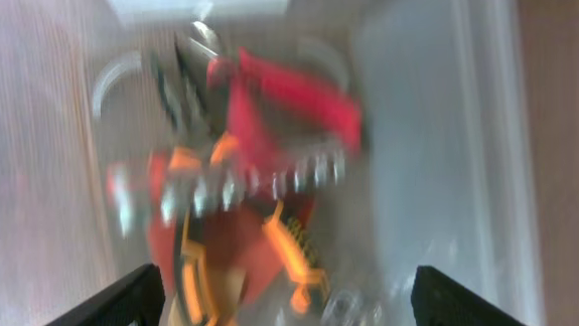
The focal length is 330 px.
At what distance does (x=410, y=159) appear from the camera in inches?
8.48

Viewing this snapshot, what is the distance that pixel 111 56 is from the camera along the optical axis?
0.177 meters

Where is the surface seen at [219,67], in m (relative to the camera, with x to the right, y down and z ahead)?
(-0.040, -0.054, 0.184)

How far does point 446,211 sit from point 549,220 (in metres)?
0.087

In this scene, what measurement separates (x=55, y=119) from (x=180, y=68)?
7.2 cm

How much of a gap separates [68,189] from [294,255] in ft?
0.416

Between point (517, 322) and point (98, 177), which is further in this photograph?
point (98, 177)

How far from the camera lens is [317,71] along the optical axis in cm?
20.1

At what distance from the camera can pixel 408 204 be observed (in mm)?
216

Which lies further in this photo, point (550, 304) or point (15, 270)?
point (550, 304)

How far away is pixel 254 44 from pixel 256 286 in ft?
0.454

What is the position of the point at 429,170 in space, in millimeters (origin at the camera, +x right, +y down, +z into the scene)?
(93, 5, 219)

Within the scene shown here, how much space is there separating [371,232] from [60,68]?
204 millimetres

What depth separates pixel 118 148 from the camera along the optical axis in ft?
0.587

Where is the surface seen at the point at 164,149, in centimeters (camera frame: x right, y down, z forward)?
(-7.1, -0.8, 18.3)

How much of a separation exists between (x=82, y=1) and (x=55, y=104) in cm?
5.7

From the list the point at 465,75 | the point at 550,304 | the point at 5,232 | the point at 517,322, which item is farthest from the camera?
the point at 550,304

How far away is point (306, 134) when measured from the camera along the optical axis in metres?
0.198

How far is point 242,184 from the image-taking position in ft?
0.532

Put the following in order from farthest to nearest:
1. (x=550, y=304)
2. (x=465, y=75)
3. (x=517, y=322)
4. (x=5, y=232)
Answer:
(x=550, y=304), (x=465, y=75), (x=5, y=232), (x=517, y=322)

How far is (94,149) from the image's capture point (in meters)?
0.176

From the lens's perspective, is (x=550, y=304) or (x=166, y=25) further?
(x=550, y=304)

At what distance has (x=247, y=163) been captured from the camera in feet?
0.536
